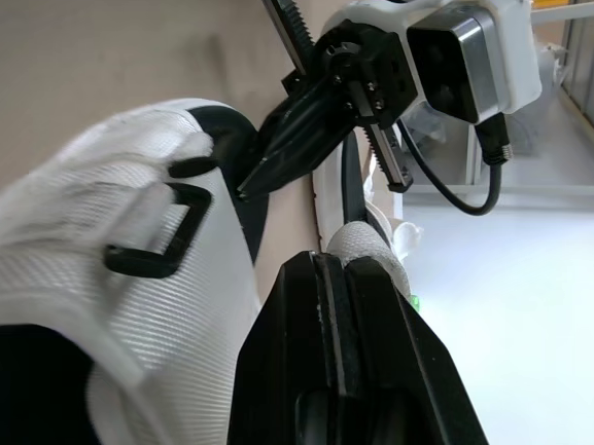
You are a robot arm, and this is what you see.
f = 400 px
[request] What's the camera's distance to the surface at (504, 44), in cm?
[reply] 14.9 cm
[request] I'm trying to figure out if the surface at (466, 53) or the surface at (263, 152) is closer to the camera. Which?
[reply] The surface at (466, 53)
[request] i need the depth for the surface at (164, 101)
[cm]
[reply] 16.2 cm
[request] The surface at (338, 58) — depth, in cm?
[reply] 18.9 cm
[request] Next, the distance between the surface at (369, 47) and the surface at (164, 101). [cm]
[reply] 9.2 cm
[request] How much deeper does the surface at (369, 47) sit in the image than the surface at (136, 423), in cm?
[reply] 9.5 cm
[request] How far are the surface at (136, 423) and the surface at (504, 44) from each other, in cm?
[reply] 16.7 cm
